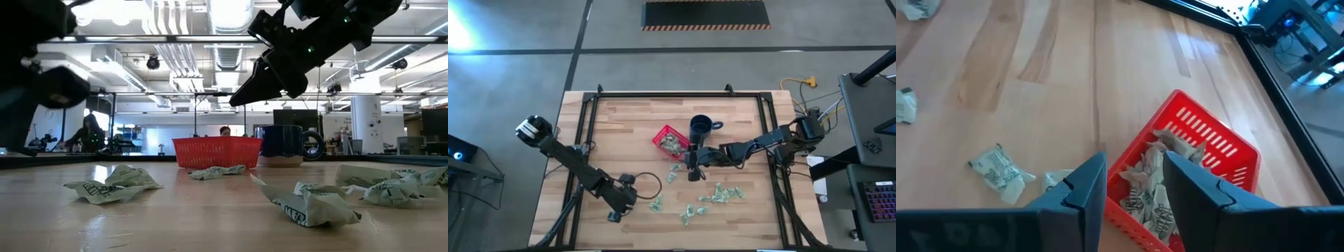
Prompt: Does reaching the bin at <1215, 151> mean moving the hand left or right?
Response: right

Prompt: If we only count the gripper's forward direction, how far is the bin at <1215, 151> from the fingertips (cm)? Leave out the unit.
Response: 13.3

